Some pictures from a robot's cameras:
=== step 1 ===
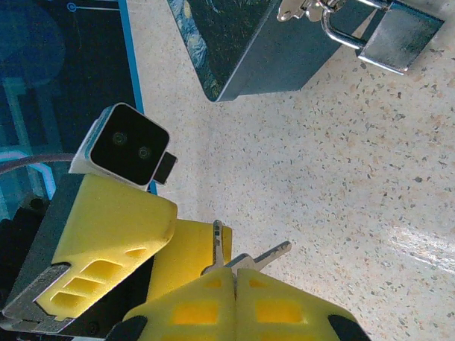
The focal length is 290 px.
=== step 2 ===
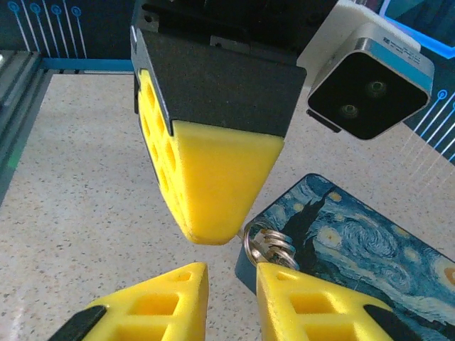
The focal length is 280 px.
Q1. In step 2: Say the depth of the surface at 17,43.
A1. roughly 586 millimeters

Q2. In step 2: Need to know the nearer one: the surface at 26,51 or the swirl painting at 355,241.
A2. the swirl painting at 355,241

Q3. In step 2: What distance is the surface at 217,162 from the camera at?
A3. roughly 82 millimeters

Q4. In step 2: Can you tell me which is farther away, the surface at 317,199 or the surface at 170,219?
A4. the surface at 170,219

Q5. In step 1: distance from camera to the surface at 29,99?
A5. roughly 610 millimeters

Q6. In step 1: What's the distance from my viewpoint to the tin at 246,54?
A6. roughly 156 millimeters

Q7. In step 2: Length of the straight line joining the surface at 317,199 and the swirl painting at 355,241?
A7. roughly 54 millimeters

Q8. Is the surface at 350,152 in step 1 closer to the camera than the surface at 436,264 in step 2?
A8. yes

